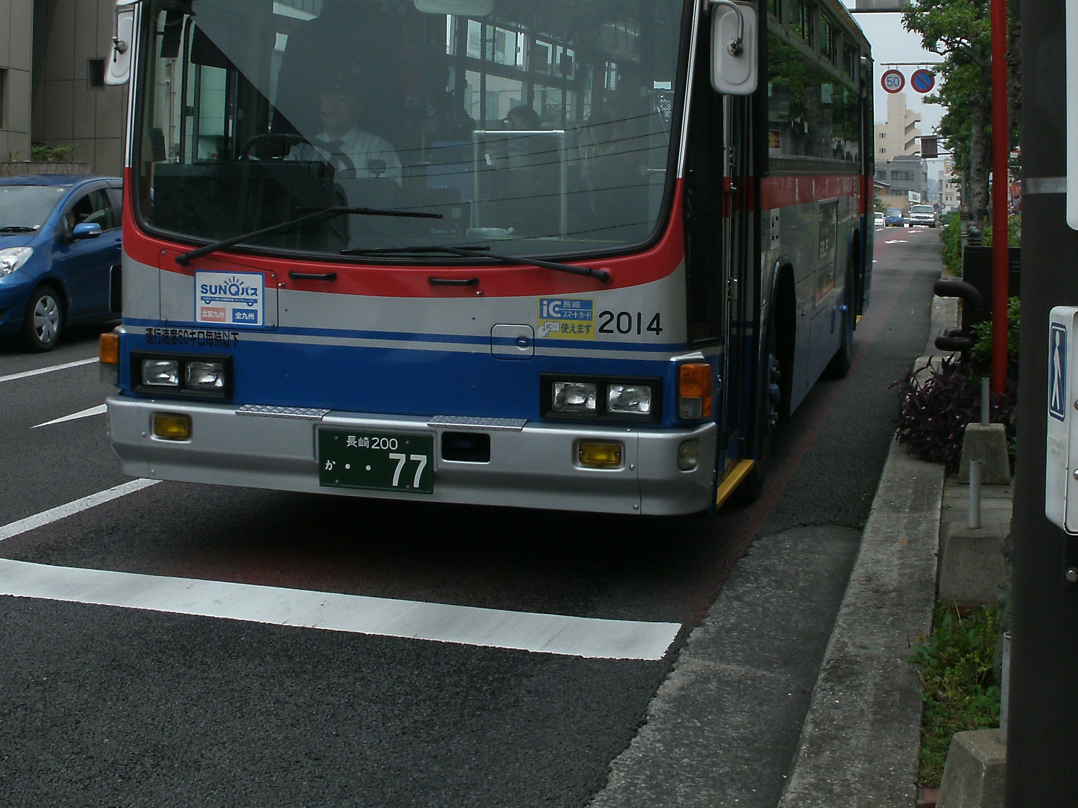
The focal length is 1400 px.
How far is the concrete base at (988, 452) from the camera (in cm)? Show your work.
Edge pixels: (984, 424), (984, 484)
Real size ≈ 28.6 cm
Size in the image = 484 − 424 = 60 px
Distance from the camera = focal length × real size ÷ size in the image = 1400 × 28.6 ÷ 60 = 667.3 cm
